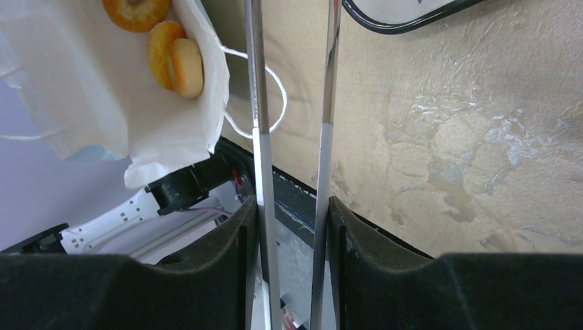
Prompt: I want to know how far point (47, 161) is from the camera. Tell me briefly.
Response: 65.6 cm.

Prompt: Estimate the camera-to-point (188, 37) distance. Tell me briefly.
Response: Maybe 46.3 cm.

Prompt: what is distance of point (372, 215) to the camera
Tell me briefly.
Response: 28.6 cm.

